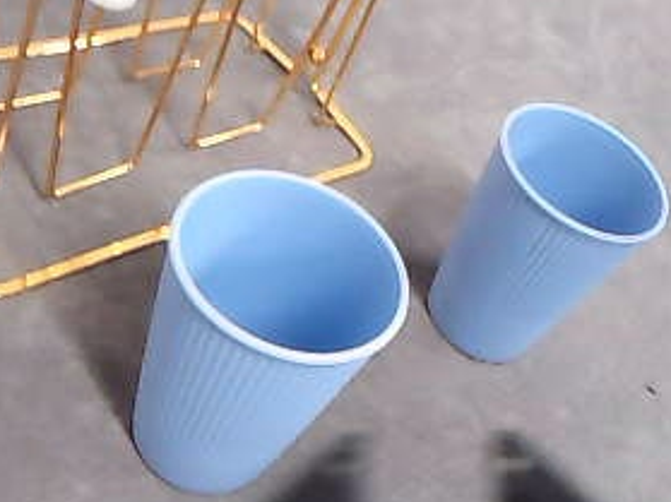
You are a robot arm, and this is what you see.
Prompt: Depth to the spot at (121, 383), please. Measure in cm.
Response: 44.0 cm

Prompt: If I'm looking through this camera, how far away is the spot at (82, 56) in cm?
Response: 55.3 cm

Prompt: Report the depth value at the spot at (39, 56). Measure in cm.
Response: 55.0 cm

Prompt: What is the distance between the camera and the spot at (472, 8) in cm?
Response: 74.3 cm

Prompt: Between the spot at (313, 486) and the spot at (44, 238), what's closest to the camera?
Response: the spot at (313, 486)

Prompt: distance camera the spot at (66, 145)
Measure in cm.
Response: 51.7 cm

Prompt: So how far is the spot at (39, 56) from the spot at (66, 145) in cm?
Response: 6.1 cm

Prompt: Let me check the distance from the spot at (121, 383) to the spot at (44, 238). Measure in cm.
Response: 7.7 cm

